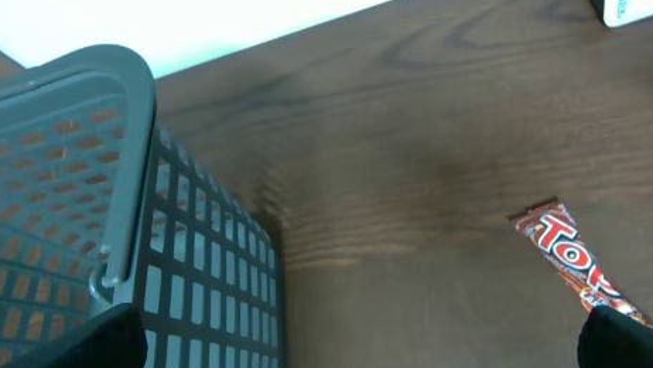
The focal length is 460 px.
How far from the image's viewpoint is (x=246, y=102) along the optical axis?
25.59 inches

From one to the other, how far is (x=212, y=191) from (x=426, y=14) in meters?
0.389

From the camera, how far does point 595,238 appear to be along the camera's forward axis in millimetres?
413

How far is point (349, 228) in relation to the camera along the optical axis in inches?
20.16

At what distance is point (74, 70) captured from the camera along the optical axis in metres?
0.327

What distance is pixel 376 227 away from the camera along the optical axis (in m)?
0.501

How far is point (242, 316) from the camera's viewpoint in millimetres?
388

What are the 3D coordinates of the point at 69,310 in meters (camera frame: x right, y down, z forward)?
(-0.278, 0.137, 0.521)

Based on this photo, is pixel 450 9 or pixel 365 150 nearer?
pixel 365 150

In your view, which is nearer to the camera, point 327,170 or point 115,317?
point 115,317

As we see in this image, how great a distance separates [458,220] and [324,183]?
16.4 centimetres

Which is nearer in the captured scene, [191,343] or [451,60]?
[191,343]

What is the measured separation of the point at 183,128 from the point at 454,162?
0.395 metres

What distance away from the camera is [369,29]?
62.2cm

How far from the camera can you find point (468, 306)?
432mm

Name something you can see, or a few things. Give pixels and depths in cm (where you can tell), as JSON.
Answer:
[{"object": "candy bar", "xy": [578, 265], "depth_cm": 39.4}, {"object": "basket", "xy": [115, 125]}]

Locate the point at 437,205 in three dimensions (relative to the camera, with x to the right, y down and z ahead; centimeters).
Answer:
(11.9, 2.3, 48.5)

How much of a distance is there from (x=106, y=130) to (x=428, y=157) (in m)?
0.320
